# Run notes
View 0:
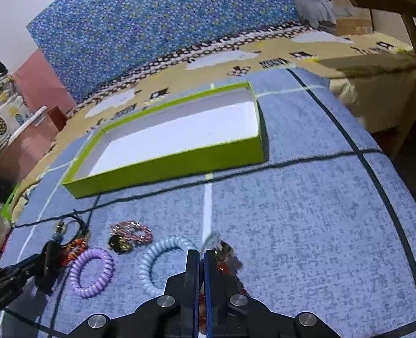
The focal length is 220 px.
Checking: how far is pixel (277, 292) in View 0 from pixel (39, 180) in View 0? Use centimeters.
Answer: 81.1 centimeters
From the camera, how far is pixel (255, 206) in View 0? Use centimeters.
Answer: 18.0 centimeters
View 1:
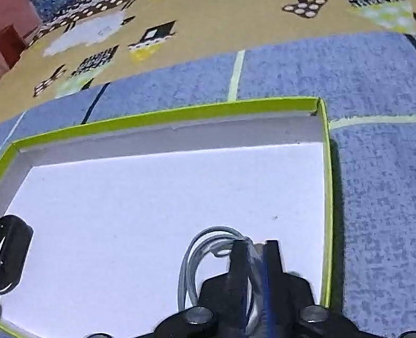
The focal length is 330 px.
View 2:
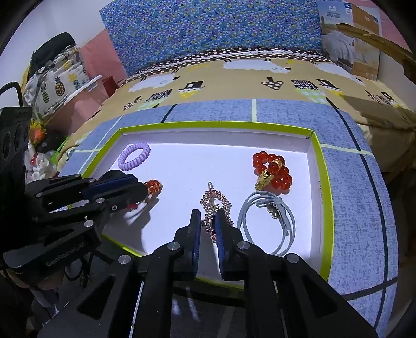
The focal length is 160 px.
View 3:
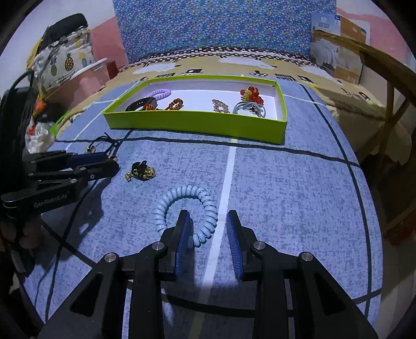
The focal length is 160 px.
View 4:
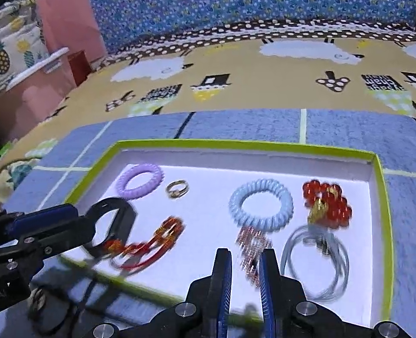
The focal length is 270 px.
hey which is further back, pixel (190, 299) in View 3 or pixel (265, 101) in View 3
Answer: pixel (265, 101) in View 3
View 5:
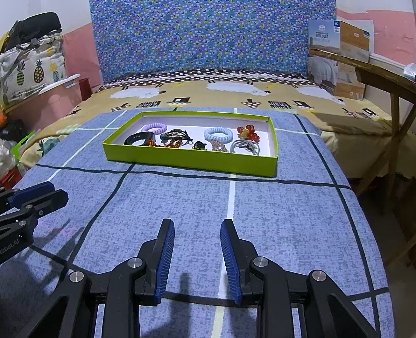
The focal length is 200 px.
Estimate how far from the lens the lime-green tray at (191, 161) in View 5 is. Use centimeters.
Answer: 27.5 centimeters
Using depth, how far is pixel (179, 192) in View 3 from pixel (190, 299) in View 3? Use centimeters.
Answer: 9.0 centimeters
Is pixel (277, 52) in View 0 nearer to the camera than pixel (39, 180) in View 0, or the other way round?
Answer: pixel (39, 180) in View 0
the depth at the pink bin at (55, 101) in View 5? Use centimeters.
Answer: 82.8 centimeters
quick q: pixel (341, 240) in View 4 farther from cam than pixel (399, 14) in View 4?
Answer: no
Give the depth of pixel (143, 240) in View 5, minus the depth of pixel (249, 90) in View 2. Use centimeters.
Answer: -25.4 centimeters
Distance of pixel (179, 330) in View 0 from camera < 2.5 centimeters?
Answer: no
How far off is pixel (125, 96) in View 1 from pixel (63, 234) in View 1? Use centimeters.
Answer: 15.2 centimeters
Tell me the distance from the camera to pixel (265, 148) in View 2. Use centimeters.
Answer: 17.4 centimeters
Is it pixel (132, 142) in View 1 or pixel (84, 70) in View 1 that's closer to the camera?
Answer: pixel (132, 142) in View 1
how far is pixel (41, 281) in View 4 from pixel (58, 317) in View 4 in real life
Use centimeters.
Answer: 5.2 centimeters
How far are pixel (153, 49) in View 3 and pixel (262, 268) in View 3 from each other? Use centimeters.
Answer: 160.6 centimeters
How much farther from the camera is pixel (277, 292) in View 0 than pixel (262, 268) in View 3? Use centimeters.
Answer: 5.9 centimeters
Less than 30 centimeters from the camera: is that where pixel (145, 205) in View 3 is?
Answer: yes
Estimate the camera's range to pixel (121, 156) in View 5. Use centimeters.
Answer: 29.8 centimeters
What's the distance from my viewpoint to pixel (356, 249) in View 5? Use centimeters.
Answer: 15.8 centimeters
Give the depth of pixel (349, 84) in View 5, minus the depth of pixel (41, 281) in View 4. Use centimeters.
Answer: 73.6 centimeters
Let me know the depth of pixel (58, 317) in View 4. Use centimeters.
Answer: 17.5 centimeters
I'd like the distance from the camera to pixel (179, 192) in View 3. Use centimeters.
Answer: 14.1 centimeters
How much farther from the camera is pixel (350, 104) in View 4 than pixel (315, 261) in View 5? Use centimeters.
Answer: 29.7 centimeters
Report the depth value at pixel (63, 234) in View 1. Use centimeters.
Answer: 21.0 centimeters
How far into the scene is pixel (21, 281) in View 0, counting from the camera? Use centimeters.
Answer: 14.4 centimeters
